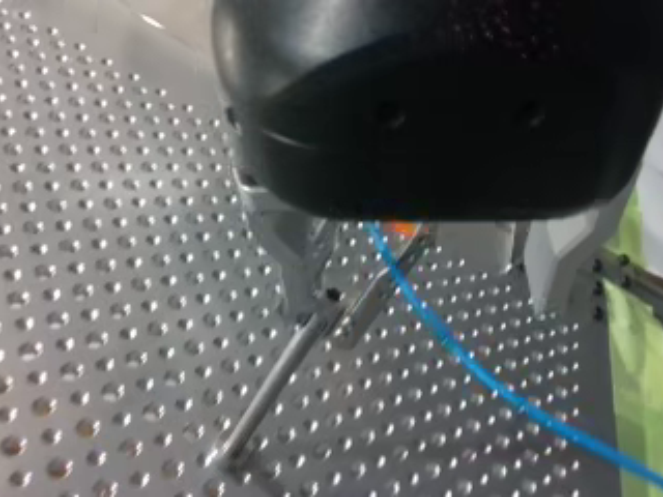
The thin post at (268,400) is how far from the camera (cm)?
25.8 centimetres.
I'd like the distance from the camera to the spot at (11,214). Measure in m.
0.333 metres.
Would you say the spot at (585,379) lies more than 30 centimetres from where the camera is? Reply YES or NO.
YES.
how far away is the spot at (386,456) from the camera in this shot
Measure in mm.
323 millimetres.
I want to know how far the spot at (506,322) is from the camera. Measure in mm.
430 millimetres.
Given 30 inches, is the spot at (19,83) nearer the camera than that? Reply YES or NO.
YES.
